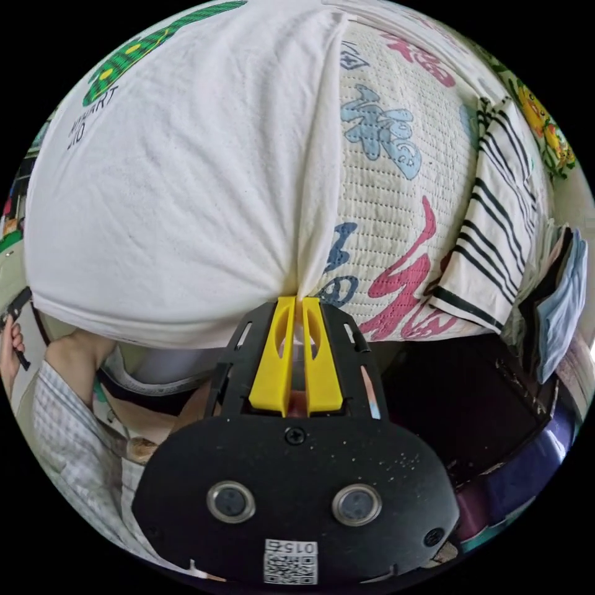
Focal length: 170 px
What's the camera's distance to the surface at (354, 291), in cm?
15.6 centimeters

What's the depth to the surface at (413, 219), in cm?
12.6 centimeters

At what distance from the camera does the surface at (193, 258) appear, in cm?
11.7 centimeters

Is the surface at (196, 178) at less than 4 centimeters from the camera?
no

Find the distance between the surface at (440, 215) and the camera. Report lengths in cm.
13.0 centimeters

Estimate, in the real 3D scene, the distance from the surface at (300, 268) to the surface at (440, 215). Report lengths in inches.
6.2 inches

